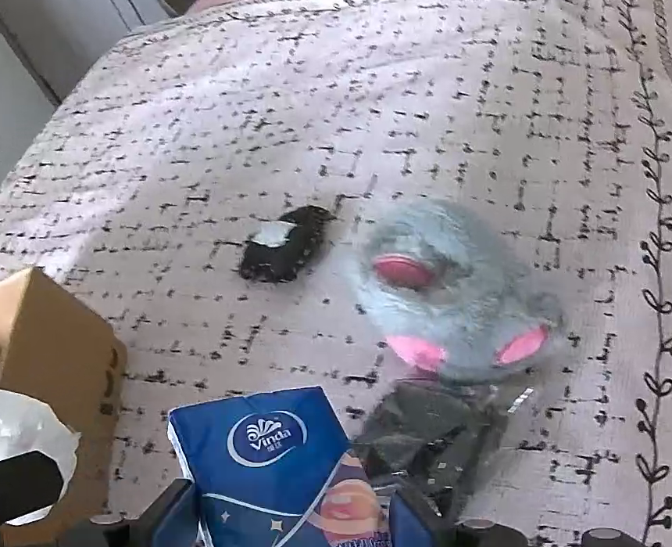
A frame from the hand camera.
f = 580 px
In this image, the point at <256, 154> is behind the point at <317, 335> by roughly 14 centimetres.
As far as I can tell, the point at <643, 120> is 36 centimetres from the camera.
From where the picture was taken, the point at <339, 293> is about 34 centimetres away.
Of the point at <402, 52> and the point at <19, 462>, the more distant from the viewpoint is the point at <402, 52>.
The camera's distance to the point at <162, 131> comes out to 56 centimetres.
